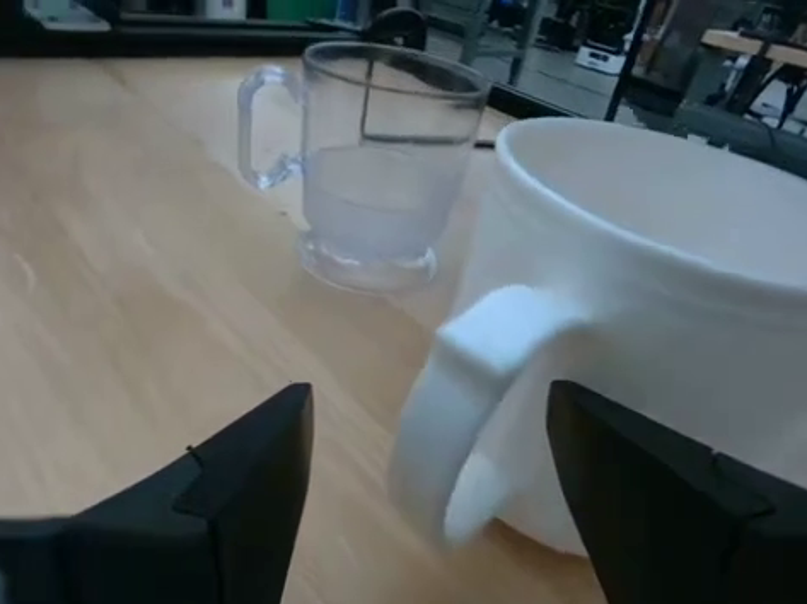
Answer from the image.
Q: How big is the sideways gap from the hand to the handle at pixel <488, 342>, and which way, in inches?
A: 0.3 inches to the right
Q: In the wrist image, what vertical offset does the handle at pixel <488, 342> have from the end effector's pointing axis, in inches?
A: 0.8 inches up
